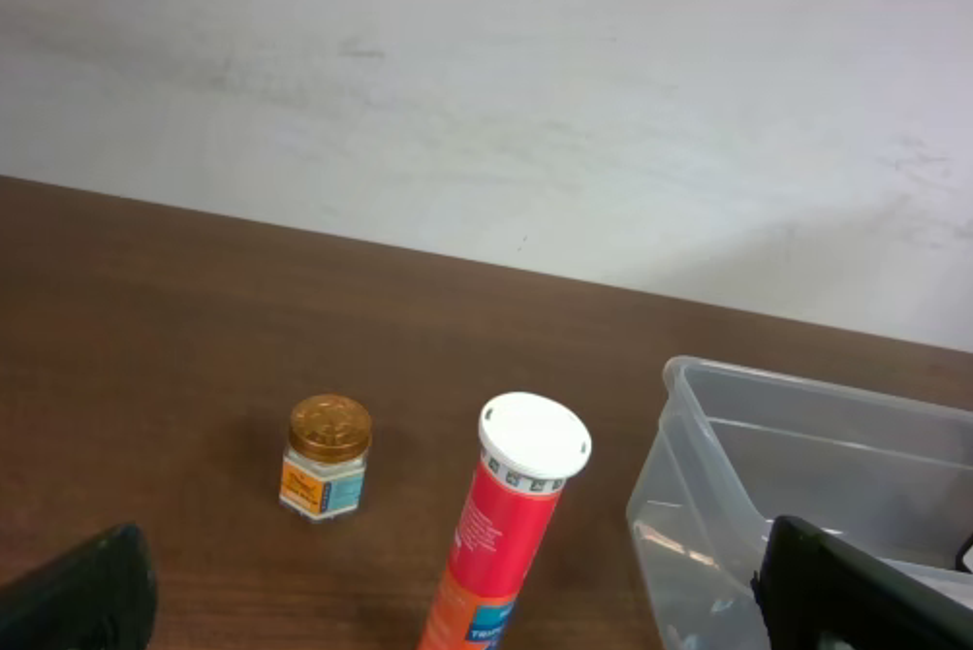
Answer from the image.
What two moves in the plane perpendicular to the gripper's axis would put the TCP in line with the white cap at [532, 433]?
Right by 21 mm; down by 35 mm
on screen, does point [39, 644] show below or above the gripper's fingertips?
Below
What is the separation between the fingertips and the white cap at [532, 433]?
About 91 mm
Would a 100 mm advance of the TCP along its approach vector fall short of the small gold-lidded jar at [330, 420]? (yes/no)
Yes
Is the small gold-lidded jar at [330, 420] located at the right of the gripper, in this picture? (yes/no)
No
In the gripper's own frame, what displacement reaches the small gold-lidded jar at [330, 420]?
Left by 63 mm; down by 99 mm; forward by 181 mm
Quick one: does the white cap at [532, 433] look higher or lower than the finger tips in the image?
Higher
